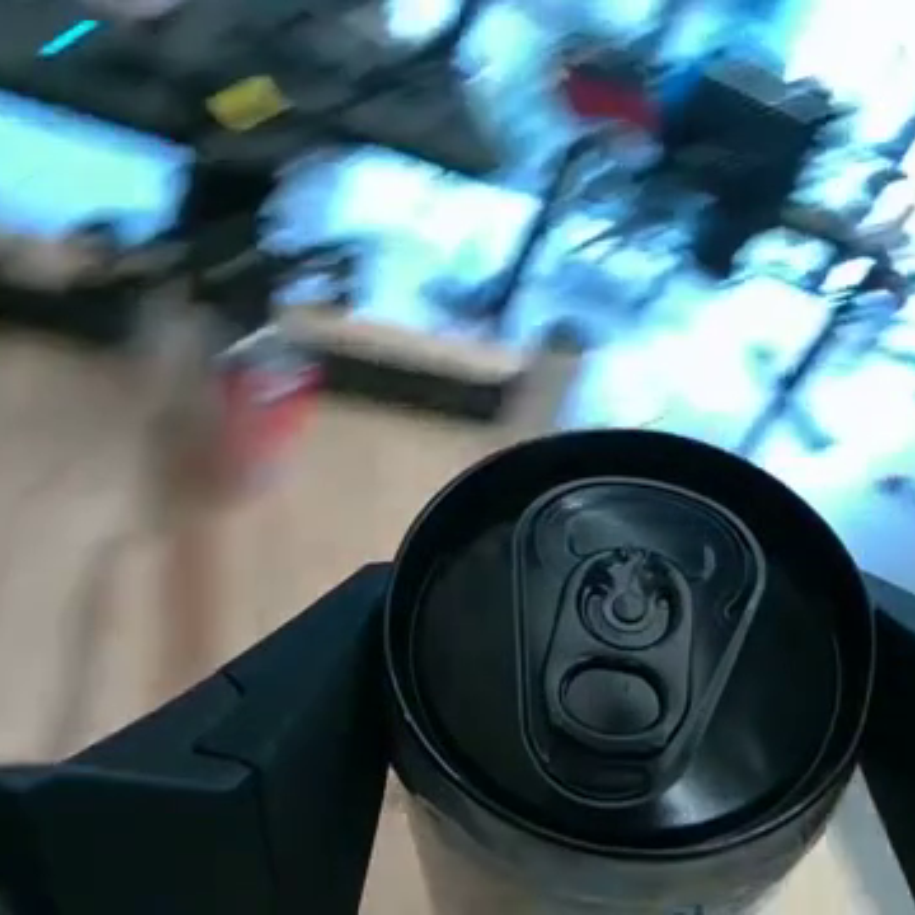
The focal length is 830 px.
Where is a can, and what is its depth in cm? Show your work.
Pixel: (629, 618)
Opposite edges: (387, 672), (870, 672)
Span in pixels = 870 - 387 = 483 px
Real span ~ 5.3 cm
Depth = focal length * real span / span in pixels = 830 * 5.3 / 483 = 9.1 cm
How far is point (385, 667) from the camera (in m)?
0.089
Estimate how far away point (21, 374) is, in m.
0.660
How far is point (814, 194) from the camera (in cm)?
297.2
